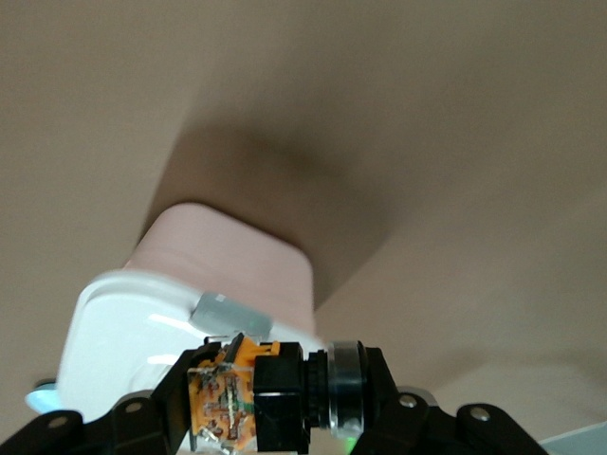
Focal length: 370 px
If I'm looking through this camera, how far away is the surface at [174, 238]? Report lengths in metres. 0.348 m
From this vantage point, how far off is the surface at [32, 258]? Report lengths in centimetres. 50.0 cm
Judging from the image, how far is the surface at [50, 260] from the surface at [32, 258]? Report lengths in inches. 1.0 in
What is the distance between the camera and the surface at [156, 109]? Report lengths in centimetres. 34.6 cm
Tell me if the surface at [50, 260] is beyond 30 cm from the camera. yes
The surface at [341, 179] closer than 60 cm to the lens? yes
